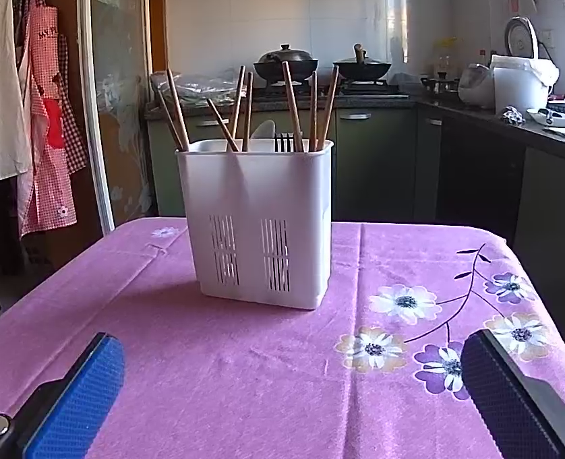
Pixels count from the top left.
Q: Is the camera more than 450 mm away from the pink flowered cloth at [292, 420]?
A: nope
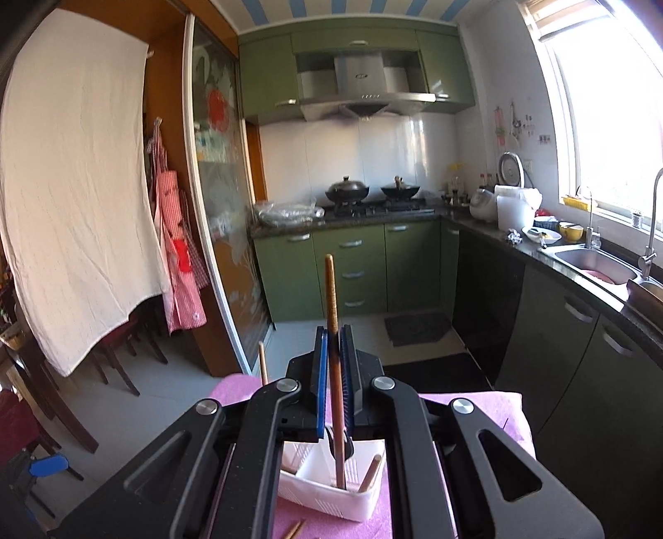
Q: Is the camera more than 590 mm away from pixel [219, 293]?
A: yep
